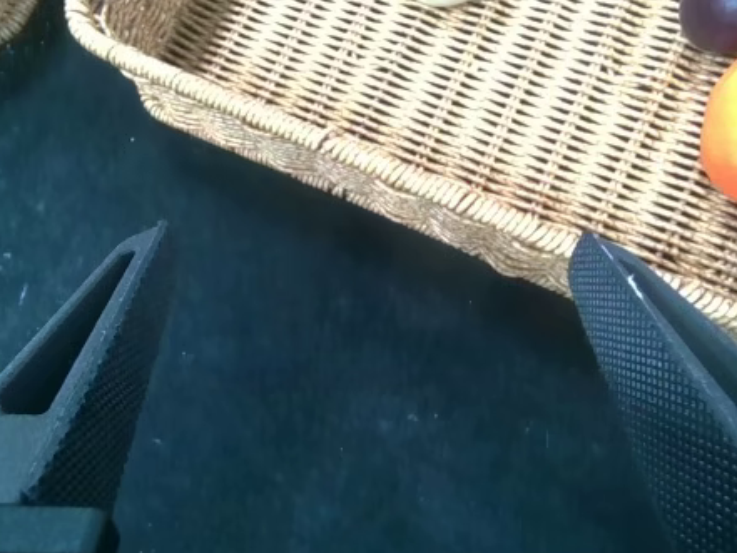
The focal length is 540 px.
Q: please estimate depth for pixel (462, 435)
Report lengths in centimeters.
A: 23.9
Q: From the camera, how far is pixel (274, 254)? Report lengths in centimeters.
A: 26.2
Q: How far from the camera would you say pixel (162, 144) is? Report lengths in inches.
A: 10.9
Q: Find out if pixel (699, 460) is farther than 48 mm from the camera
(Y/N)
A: Y.
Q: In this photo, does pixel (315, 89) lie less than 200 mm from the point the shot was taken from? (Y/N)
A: N.
